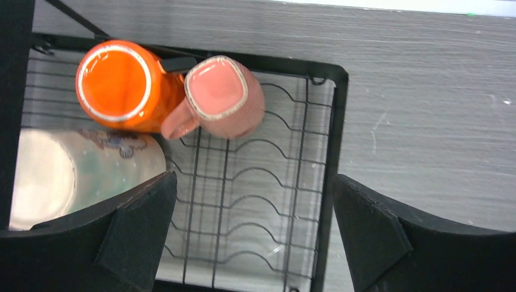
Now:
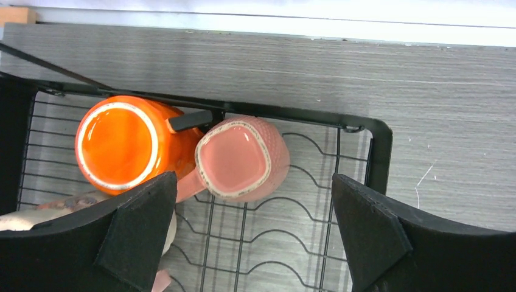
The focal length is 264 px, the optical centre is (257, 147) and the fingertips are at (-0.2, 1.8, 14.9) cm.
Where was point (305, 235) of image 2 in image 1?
[279, 173]
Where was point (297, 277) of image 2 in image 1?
[273, 209]
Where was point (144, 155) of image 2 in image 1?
[139, 92]
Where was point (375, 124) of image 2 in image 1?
[337, 72]
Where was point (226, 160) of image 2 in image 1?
[211, 88]
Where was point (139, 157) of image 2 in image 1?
[134, 93]
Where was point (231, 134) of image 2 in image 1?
[215, 66]
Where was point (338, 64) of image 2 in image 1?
[307, 25]
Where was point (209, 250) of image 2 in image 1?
[195, 193]
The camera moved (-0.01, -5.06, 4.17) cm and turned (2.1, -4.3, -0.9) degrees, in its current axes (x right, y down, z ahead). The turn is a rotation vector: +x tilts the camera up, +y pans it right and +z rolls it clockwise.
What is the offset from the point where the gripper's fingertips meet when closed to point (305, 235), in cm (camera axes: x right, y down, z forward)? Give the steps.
Match in image 1: (279, 173)
Lens distortion: small
Corrected for the turn = (279, 173) rotated by (-2.1, 4.3, 0.9) degrees = (299, 184)
Shift in y = 184 - 235 = -51 px
Pixels from centre = 184 - 147 = 37 px
Depth = (focal length * move down - pixels from centre * move ahead) / shift = (264 * (-5.06) - 37 * 4.17) / (-51) = (-1335.84 - 154.29) / (-51) = -1490.13 / (-51) = 29.2 cm
Right of the camera = (x - centre x) * depth / focal length = (305 - 257) * 29.2 / 264 = 5.3 cm
Down from the camera = (y - centre y) * depth / focal length = (235 - 147) * 29.2 / 264 = 9.7 cm
From the fingertips = (right, down, depth) - fingertips = (5.3, 9.7, 29.2) - (-0.2, 1.8, 14.9) = (5.5, 7.9, 14.3) cm
Between the fingers? no
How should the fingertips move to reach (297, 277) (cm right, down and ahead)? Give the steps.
Match in image 1: (273, 209)
Lens distortion: small
Corrected for the turn = (273, 209) rotated by (-2.1, 4.3, 0.9) degrees = (292, 220)
Shift in y = 220 - 277 = -57 px
Pixels from centre = 220 - 147 = 73 px
Depth = (focal length * move down - pixels from centre * move ahead) / shift = (264 * (-5.06) - 73 * 4.17) / (-57) = (-1335.84 - 304.41) / (-57) = -1640.25 / (-57) = 28.8 cm
Right of the camera = (x - centre x) * depth / focal length = (297 - 257) * 28.8 / 264 = 4.4 cm
Down from the camera = (y - centre y) * depth / focal length = (277 - 147) * 28.8 / 264 = 14.2 cm
From the fingertips = (right, down, depth) - fingertips = (4.4, 14.2, 28.8) - (-0.2, 1.8, 14.9) = (4.6, 12.4, 13.9) cm
Between the fingers? no
